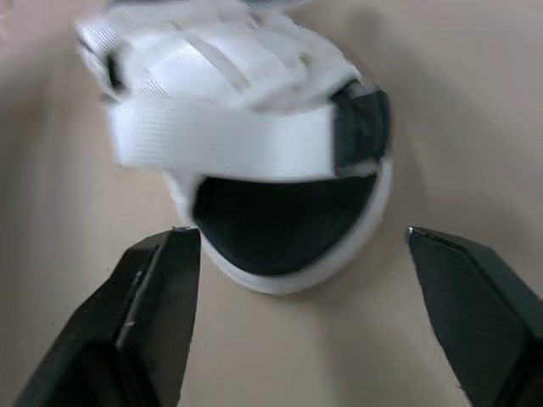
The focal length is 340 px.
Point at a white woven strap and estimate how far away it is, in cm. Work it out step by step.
Location: (178, 135)
Opposite edges: (112, 136), (331, 145)
Span in pixels = √((331 - 112)² + (145 - 136)²) = 219 px
Real span ≈ 6.3 cm
Depth = focal length × real span / span in pixels = 340 × 6.3 / 219 = 9.8 cm
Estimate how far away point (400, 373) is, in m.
0.10
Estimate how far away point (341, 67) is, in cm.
12.8
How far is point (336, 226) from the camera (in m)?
0.12
